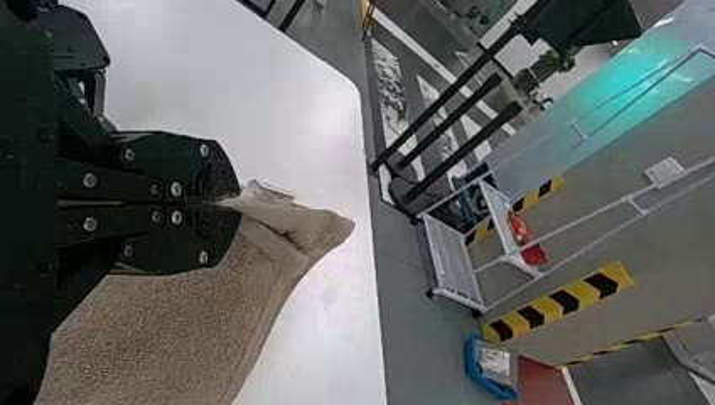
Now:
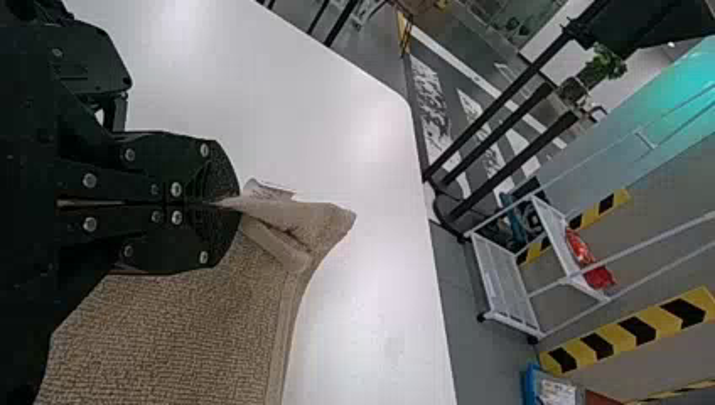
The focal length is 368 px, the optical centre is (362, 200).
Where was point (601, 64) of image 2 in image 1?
[552, 58]
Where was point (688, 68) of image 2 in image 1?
[618, 67]
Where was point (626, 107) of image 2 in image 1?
[564, 100]
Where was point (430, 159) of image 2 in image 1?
[387, 143]
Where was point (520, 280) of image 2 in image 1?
[467, 259]
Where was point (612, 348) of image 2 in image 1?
[543, 318]
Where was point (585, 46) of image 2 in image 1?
[531, 41]
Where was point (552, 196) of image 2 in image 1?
[499, 180]
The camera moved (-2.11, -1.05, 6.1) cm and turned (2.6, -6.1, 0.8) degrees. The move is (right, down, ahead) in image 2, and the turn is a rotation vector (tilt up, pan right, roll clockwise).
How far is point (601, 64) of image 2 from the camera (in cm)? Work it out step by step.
Match in image 1: (552, 58)
Lens distortion: small
Corrected for the turn = (552, 58) rotated by (-2.6, 6.1, -0.8) degrees = (599, 66)
Shift in x = 599 - 601 = -2 px, too small to triangulate
Estimated depth ≈ 807.4 cm
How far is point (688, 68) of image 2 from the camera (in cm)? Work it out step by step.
Match in image 1: (618, 67)
Lens distortion: small
Corrected for the turn = (618, 67) rotated by (-2.6, 6.1, -0.8) degrees = (674, 71)
Shift in x = 674 - 688 = -14 px
Pixels from centre = 674 - 362 = 312 px
Depth = (focal length · move right - pixels from centre · move ahead) / shift = (368 · (-2.11) - 312 · 6.1) / (-14) = (-776.48 - 1903.2) / (-14) = -2679.68 / (-14) = 191.4 cm
